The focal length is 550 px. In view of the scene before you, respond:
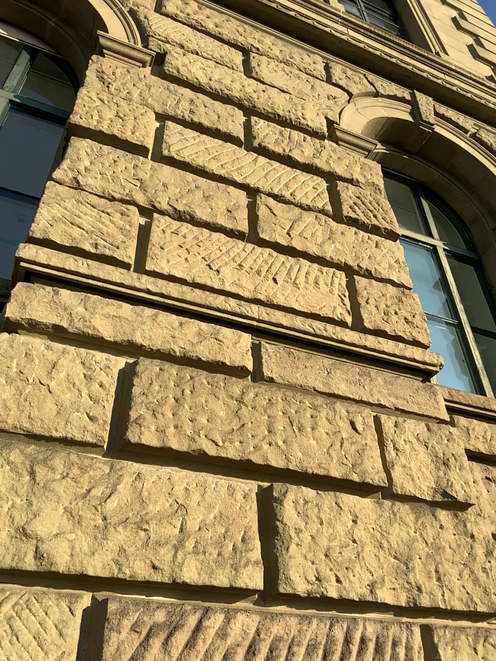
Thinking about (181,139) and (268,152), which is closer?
(181,139)

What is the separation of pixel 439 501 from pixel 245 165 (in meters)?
2.46

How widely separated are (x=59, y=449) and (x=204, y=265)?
4.38ft

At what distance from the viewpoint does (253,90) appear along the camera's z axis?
4551mm

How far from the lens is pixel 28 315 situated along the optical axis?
95.0 inches

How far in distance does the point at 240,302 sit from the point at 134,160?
3.85 feet

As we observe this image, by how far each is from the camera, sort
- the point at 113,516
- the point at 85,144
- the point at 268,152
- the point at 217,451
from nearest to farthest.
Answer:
1. the point at 113,516
2. the point at 217,451
3. the point at 85,144
4. the point at 268,152

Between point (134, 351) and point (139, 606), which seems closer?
point (139, 606)

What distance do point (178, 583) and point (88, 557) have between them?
340 millimetres

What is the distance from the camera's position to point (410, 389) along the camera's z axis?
3152 millimetres

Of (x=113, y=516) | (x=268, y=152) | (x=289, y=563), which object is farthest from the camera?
(x=268, y=152)

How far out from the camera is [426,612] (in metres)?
2.33

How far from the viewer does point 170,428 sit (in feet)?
7.60

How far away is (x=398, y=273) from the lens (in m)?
3.68

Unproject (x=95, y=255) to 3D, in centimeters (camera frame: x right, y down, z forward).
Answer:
(-76, -34, 277)

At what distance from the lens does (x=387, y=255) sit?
3764 mm

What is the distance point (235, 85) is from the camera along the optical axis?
4.48 metres

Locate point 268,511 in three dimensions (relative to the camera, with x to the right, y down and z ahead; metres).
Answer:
(0.09, 0.77, 2.26)

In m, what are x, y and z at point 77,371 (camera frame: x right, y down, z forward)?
(-0.72, 0.20, 2.35)

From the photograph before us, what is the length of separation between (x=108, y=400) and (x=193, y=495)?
1.75ft

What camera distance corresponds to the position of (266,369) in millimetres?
2828

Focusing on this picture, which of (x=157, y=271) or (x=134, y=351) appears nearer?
(x=134, y=351)

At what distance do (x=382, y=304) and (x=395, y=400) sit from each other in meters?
0.68
